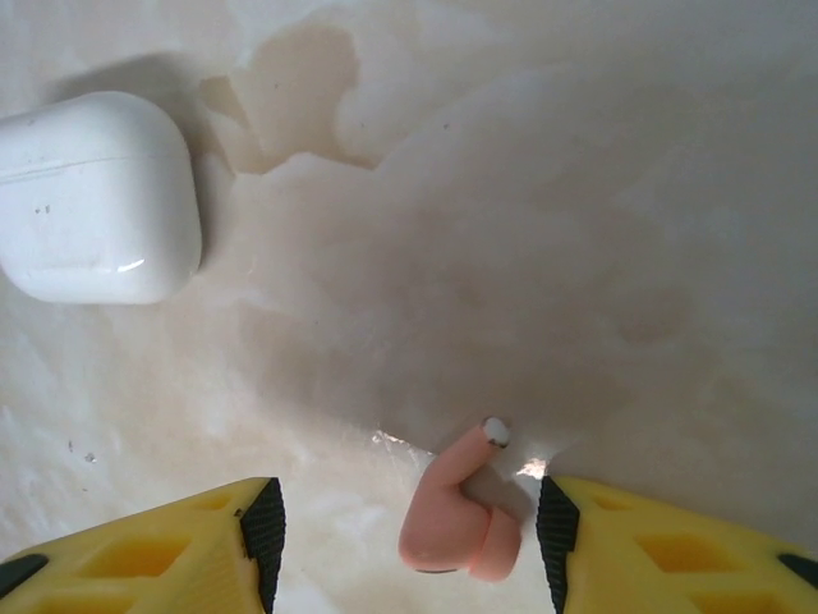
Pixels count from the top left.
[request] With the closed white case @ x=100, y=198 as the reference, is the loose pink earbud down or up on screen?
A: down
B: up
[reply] A: down
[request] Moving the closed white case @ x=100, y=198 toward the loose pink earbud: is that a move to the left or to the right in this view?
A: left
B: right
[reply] B: right
